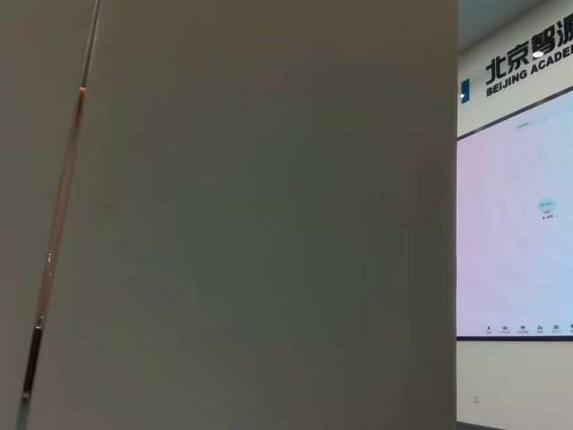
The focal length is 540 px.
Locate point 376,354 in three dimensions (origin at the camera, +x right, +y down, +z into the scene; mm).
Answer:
(82, 136, 536)

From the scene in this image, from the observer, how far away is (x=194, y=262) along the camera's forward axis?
0.462 metres

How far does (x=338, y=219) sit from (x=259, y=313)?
0.125 m

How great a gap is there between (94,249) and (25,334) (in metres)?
0.077

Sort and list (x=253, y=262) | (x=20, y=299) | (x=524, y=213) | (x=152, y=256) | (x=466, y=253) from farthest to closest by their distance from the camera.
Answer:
(x=466, y=253) → (x=524, y=213) → (x=253, y=262) → (x=152, y=256) → (x=20, y=299)

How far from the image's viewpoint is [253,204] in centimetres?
49.7

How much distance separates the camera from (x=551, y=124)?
5.244 metres

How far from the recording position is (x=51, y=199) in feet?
1.362

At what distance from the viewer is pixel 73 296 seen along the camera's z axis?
16.22 inches

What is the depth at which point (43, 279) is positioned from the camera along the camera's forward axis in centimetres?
40.4

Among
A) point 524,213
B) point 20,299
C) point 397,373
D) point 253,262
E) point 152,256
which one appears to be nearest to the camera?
point 20,299

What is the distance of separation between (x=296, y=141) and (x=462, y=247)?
5.782 metres

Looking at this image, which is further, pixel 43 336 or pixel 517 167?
pixel 517 167

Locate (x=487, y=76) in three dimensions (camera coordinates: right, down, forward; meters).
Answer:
(2.208, -1.587, 6.203)

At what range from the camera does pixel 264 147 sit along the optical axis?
0.511 meters

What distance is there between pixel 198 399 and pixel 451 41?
491 mm

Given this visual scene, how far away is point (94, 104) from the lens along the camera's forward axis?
442mm

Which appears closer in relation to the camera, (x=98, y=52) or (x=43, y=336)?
(x=43, y=336)

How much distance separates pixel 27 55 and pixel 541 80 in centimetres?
587.1

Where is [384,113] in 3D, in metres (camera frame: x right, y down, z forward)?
(0.099, -0.111, 0.587)

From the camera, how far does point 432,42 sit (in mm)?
636

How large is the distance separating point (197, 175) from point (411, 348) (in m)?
0.279

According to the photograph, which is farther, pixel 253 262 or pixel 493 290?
pixel 493 290
